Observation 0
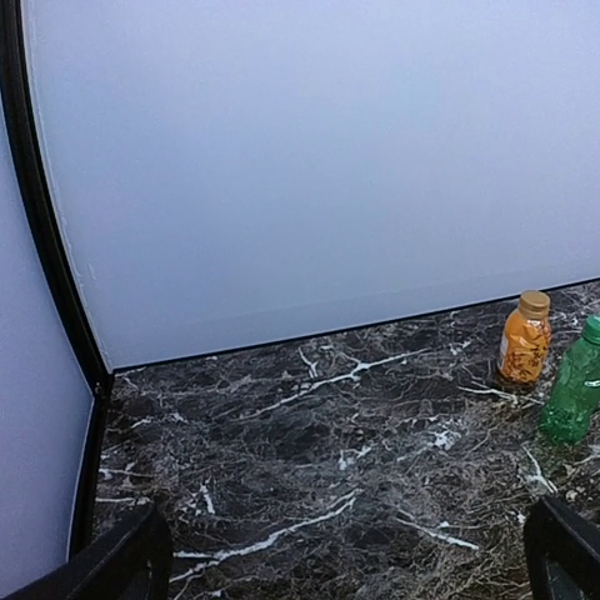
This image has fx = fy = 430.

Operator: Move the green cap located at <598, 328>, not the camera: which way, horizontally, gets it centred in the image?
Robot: left
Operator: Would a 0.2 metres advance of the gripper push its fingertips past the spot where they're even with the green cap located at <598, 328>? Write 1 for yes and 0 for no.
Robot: 0
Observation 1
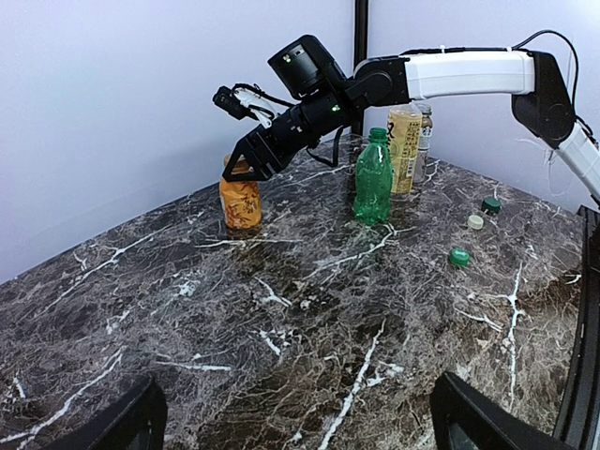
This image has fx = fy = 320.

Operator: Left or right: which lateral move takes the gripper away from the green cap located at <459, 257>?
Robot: left
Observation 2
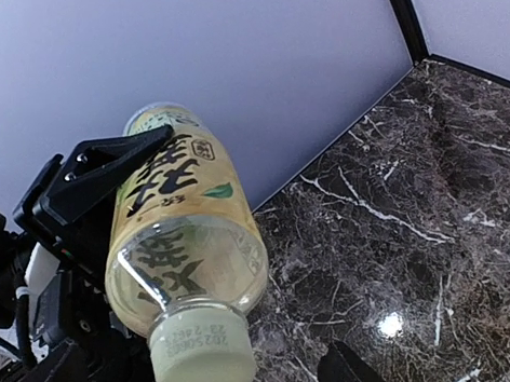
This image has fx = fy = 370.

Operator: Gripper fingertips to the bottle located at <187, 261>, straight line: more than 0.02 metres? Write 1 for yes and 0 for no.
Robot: 1
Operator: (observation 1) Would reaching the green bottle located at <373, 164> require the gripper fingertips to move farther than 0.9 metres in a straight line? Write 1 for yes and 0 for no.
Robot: 0
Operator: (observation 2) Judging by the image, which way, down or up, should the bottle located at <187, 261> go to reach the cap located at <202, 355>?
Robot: down
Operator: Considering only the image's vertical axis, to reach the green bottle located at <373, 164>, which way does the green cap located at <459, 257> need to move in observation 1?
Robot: up
